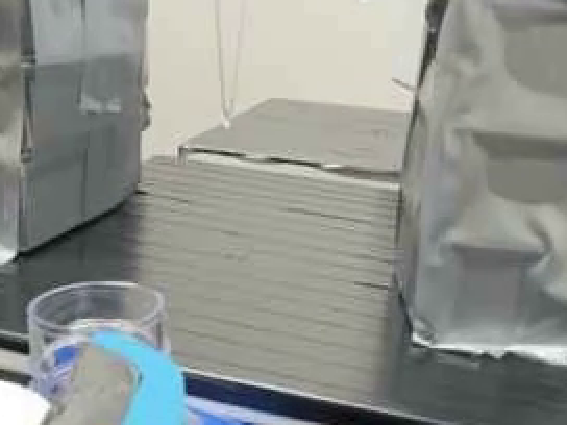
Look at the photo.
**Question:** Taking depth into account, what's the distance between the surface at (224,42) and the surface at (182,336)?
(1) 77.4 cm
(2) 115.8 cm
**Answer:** (1) 77.4 cm

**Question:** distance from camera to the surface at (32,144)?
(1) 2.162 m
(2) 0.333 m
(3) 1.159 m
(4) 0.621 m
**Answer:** (2) 0.333 m

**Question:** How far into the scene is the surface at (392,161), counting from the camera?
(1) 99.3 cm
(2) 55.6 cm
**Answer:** (2) 55.6 cm

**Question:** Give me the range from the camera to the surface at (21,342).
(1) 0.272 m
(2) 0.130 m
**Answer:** (1) 0.272 m

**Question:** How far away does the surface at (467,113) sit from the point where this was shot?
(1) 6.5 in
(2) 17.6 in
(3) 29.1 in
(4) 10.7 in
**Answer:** (4) 10.7 in

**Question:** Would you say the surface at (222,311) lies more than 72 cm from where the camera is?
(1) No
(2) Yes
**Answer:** (1) No

